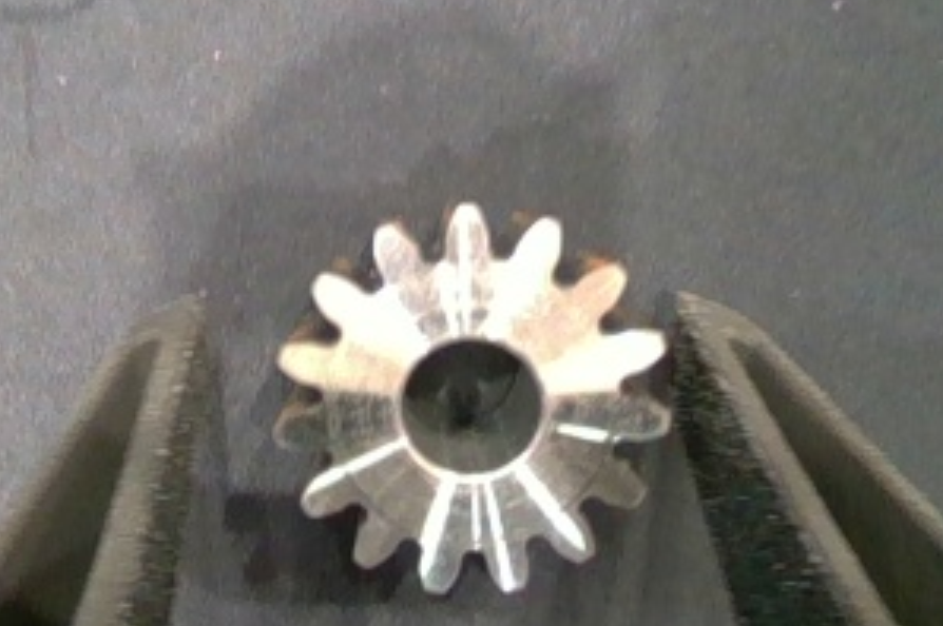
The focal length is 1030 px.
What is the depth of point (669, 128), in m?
0.125
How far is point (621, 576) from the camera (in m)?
0.137
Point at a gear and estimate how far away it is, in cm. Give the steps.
Location: (469, 418)
Opposite edges: (464, 206), (480, 554)
Apparent span = √((480 − 464)² + (554 − 206)²) = 348 px
Physical span ≈ 3.6 cm
Depth = focal length × physical span ÷ apparent span = 1030 × 3.6 ÷ 348 = 10.7 cm
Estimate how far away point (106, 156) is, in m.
0.130
